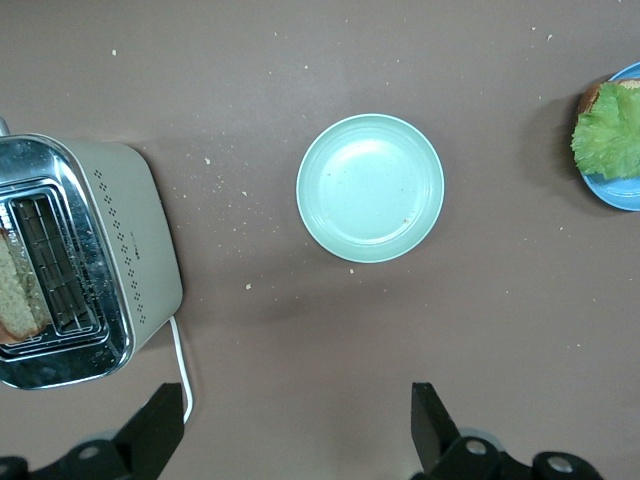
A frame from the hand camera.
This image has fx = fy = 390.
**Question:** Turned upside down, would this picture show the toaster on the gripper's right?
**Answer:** Yes.

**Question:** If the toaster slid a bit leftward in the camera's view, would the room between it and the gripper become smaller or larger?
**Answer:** Larger.

